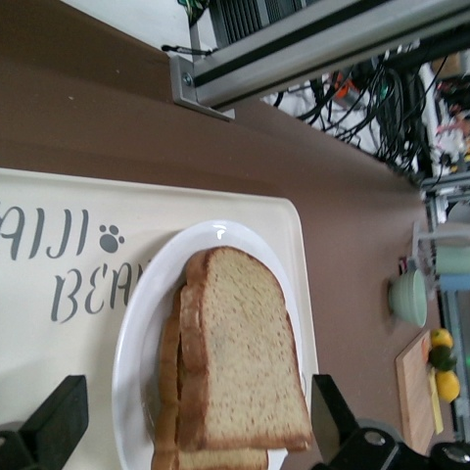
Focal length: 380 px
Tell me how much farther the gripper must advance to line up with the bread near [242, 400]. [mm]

76 millimetres.

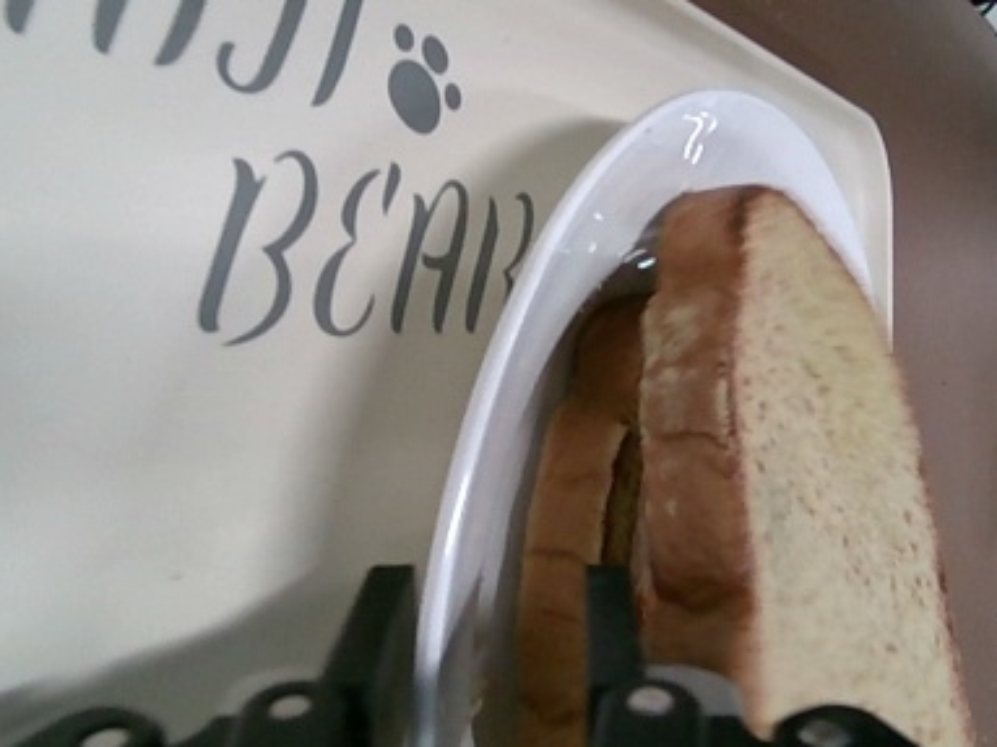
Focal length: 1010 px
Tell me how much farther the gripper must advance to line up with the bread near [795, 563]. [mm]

9 millimetres.

